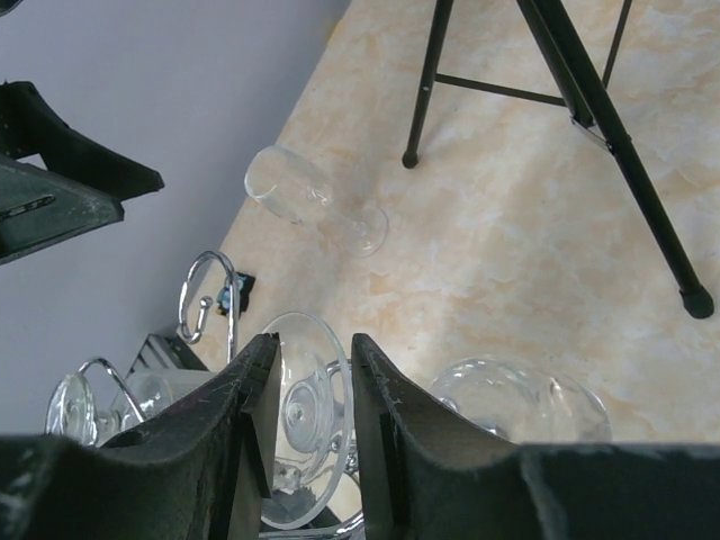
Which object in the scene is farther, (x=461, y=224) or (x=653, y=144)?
(x=461, y=224)

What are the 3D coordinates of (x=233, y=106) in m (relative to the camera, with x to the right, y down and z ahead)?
(-0.206, -0.266, 0.779)

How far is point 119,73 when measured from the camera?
64.7cm

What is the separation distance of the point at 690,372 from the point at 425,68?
0.33m

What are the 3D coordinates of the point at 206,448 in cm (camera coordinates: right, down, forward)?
(-2.1, 2.5, 6.6)

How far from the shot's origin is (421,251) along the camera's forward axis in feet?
1.86

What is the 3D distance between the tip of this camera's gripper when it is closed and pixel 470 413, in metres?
0.37

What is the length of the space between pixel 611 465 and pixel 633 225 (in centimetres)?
47.2

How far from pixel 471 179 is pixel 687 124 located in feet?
0.65

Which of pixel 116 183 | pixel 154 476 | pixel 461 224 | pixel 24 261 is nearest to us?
pixel 154 476

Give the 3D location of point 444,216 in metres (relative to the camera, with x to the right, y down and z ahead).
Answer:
(0.095, -0.060, 0.561)

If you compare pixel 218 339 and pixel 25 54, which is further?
pixel 218 339

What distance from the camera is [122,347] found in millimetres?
807

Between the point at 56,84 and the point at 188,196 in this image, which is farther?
the point at 188,196

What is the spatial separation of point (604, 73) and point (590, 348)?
0.907 ft

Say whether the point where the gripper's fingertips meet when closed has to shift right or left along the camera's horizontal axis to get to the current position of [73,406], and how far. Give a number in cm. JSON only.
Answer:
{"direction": "left", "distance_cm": 13.8}

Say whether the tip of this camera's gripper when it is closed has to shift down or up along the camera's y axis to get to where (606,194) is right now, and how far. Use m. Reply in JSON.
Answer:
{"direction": "up", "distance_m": 0.092}

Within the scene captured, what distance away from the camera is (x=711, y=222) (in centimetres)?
41.3

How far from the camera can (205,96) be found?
742mm

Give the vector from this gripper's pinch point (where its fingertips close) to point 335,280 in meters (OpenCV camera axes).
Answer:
(-0.017, -0.008, 0.479)

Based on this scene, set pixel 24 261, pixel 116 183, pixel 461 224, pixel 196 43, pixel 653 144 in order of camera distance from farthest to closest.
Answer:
pixel 196 43
pixel 24 261
pixel 461 224
pixel 653 144
pixel 116 183

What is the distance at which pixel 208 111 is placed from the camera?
75.6 centimetres

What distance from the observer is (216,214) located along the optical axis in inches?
32.76

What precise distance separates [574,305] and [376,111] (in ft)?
1.24

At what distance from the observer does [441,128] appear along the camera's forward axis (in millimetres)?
601

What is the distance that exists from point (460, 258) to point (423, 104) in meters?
0.17

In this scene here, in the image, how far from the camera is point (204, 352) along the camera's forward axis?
0.74 metres
